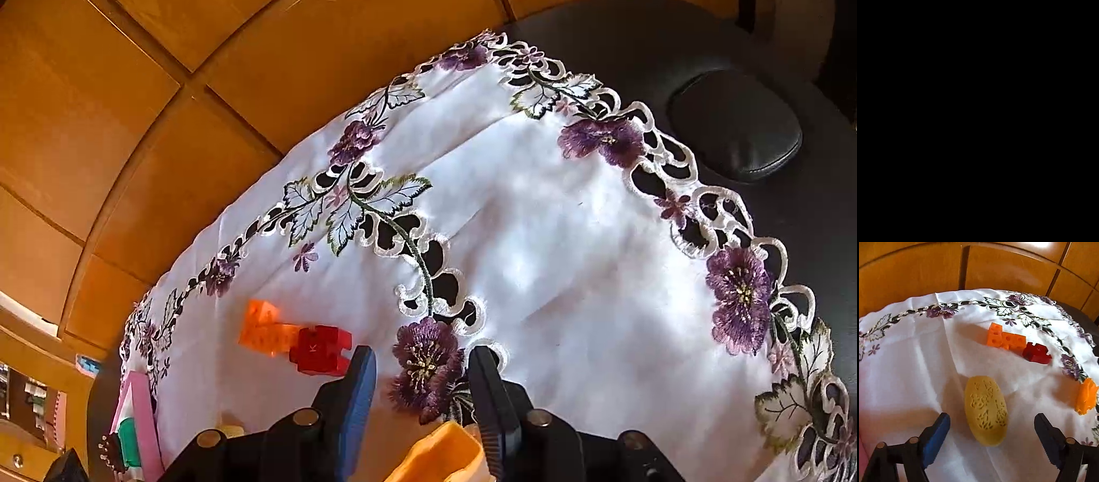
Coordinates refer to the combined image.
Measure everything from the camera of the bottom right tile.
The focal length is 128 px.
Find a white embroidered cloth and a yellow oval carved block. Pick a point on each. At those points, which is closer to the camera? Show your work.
White embroidered cloth: at (910, 367), depth ≈ 14.5 cm
Yellow oval carved block: at (986, 410), depth ≈ 10.7 cm
Compare the depths: 10.7 < 14.5
Closer to the camera: yellow oval carved block
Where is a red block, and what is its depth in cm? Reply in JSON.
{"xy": [1036, 353], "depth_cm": 18.8}
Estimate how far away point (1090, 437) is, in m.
0.14
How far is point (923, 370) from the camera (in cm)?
14.7
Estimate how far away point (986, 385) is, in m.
0.12
